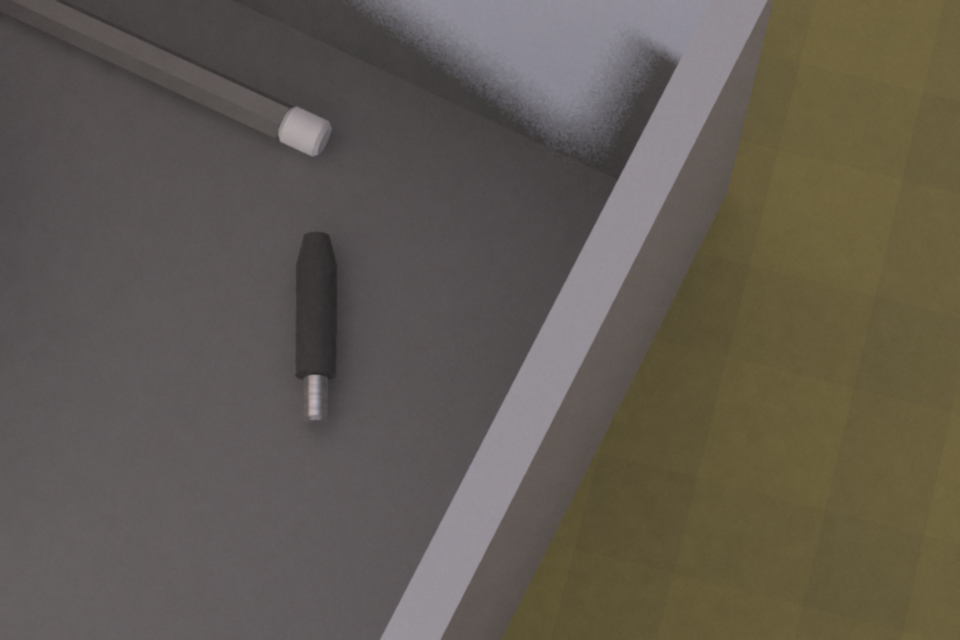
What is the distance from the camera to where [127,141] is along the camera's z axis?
711mm

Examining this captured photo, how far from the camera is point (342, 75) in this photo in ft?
2.350

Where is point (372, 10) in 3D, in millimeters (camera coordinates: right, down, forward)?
(-24, -69, 686)

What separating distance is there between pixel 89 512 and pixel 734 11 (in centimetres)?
19.2

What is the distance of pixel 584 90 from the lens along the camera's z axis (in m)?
0.669

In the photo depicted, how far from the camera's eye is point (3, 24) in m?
0.720

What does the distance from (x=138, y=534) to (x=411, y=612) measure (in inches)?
5.50

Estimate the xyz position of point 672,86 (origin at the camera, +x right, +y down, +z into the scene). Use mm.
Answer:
(37, -45, 590)

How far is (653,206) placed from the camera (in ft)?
1.910

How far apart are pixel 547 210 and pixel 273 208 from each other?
63mm

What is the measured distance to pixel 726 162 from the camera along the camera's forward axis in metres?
0.673

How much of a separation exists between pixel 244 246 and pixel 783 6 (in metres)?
0.140

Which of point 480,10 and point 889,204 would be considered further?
point 889,204

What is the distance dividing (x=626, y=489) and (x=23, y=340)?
14.1cm

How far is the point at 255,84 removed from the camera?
715mm

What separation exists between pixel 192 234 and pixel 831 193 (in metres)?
0.148

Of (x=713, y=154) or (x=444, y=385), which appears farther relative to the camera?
(x=444, y=385)

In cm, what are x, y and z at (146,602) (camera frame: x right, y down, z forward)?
(-7.4, 6.2, 67.7)

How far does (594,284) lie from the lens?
0.577 m

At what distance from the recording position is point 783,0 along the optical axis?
2.383 feet

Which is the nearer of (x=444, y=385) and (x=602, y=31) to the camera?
(x=602, y=31)
